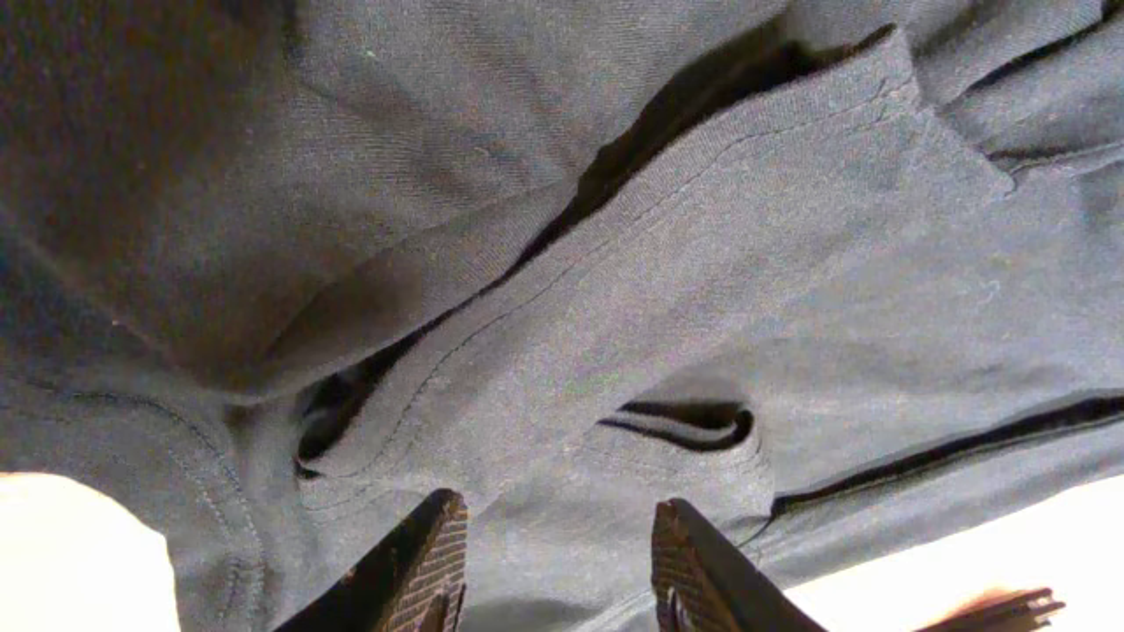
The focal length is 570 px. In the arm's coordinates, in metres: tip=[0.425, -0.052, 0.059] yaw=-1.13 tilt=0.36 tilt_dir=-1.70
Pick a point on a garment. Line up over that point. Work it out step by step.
Garment: at (580, 260)
Where the gripper would land: (484, 301)
Gap right in the image ≈ 0.026 m
Gap up in the image ≈ 0.008 m
Image right, in the arm's axes = (cos(yaw), sin(yaw)) = (cos(-1.13), sin(-1.13)) = (0.427, -0.904)
Image up, in the arm's axes = (-sin(yaw), cos(yaw)) = (0.904, 0.427)
Move = gap right × image right + gap up × image up = 0.026 × (0.427, -0.904) + 0.008 × (0.904, 0.427) = (0.018, -0.020) m
Goal = tip + move = (0.425, -0.052) + (0.018, -0.020) = (0.443, -0.072) m
Distance to move = √(0.018² + (-0.020)²) = 0.027 m
Lined up before moving (within 0.02 m)? 0.027 ≥ 0.02, so no
